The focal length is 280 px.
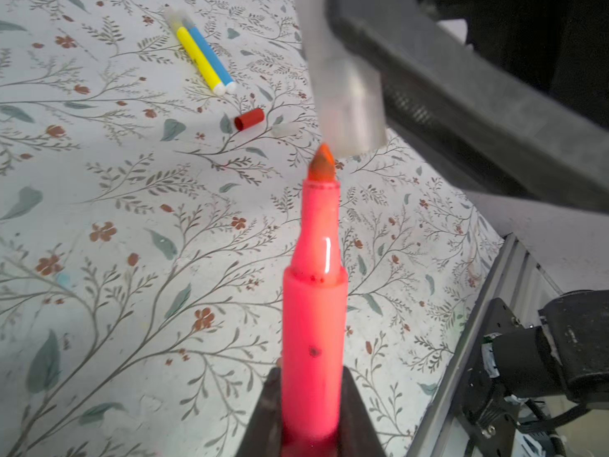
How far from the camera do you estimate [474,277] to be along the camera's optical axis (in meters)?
0.413

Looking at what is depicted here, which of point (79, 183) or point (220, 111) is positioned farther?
point (220, 111)

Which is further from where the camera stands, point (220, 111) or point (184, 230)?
point (220, 111)

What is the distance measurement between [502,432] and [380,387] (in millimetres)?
150

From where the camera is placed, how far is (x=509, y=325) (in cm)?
38.0

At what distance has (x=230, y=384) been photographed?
0.668 feet

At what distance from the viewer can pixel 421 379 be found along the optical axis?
0.283m

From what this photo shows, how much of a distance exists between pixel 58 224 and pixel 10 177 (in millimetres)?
47

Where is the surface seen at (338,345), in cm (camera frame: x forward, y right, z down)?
(6.4, 0.8, 2.5)

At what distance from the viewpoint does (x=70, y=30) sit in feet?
0.932

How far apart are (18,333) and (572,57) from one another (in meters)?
0.269

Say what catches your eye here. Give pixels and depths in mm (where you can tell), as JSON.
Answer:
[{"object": "pink pen", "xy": [311, 321]}, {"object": "loose red cap", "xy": [249, 119], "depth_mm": 330}, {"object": "yellow pen", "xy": [197, 57], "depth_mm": 337}, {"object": "pale cap", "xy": [348, 101], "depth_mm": 58}, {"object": "small clear cap", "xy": [283, 129]}]

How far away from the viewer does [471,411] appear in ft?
0.917

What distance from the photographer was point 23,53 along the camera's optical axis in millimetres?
249

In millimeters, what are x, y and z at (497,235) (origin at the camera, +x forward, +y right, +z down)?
(515, 365, 12)

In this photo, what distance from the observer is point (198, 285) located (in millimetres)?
226

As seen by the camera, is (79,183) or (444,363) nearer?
(79,183)

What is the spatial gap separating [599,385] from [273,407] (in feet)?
1.033
